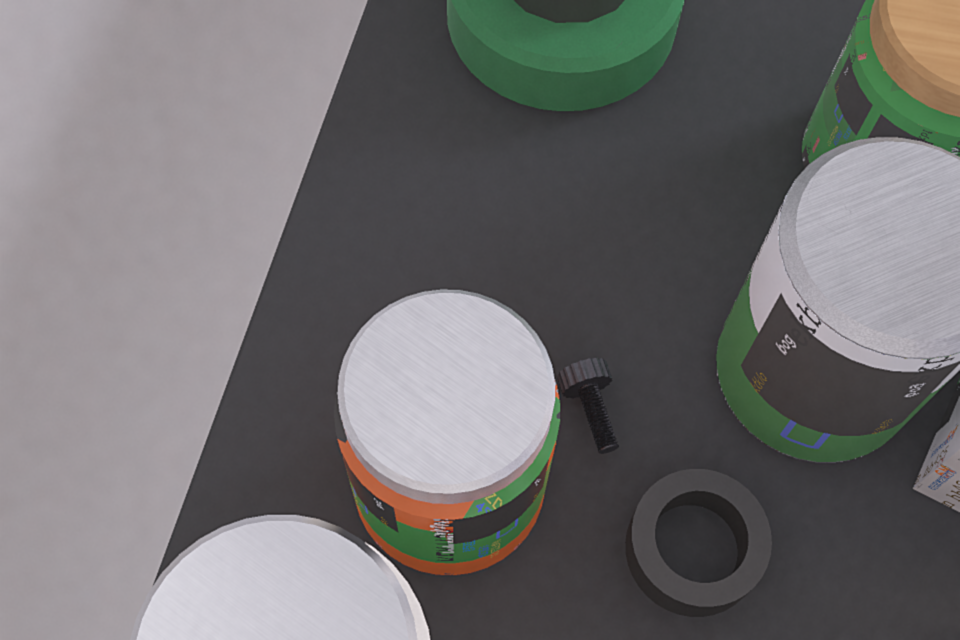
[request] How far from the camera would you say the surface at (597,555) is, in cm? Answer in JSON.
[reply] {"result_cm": 44.6}
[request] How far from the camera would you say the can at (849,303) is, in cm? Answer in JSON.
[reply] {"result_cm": 36.5}
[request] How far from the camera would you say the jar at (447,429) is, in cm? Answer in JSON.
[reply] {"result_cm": 35.7}
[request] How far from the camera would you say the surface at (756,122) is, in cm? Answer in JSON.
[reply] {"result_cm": 51.9}
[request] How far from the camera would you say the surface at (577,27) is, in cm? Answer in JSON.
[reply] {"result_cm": 49.4}
